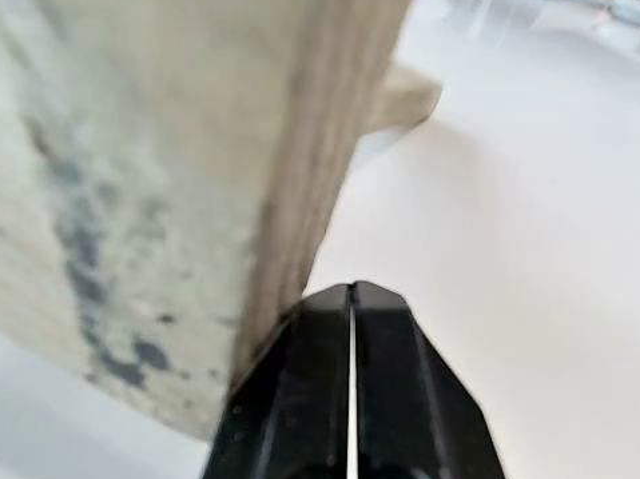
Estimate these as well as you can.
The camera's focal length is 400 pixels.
Quick check: how far is the spot at pixel (257,343) from the spot at pixel (303,307) in mm?
11 millimetres
Depth-wise, which is further back, the spot at pixel (410,134) or the spot at pixel (437,364)?
Options: the spot at pixel (437,364) | the spot at pixel (410,134)
the spot at pixel (410,134)
What's the camera's distance to the spot at pixel (257,343)?
Options: 118 millimetres | 72 millimetres
72 millimetres
What is the depth separation between the spot at pixel (259,128) and the spot at pixel (436,155), the farther of the two?
Options: 89 millimetres | 162 millimetres
162 millimetres
If I'm looking through this camera, how far away is the spot at pixel (303,307)?
Options: 149 millimetres | 74 millimetres
74 millimetres
